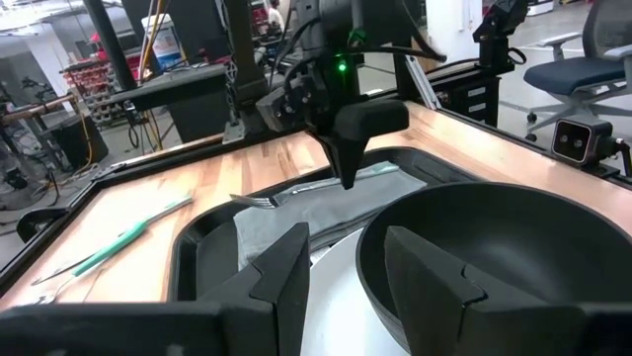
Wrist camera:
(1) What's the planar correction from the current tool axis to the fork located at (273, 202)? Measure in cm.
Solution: left 7.3 cm; down 12.0 cm
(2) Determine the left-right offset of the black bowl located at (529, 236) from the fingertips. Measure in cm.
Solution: right 14.3 cm
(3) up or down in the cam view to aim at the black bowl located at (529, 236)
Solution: down
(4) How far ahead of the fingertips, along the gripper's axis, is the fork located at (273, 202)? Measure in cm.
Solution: 30.1 cm
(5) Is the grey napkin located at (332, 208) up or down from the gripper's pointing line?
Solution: down
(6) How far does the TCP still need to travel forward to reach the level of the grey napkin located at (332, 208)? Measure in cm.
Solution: 25.8 cm
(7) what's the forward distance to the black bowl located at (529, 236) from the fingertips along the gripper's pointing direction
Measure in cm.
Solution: 10.7 cm
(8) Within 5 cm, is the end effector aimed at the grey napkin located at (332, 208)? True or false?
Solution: false
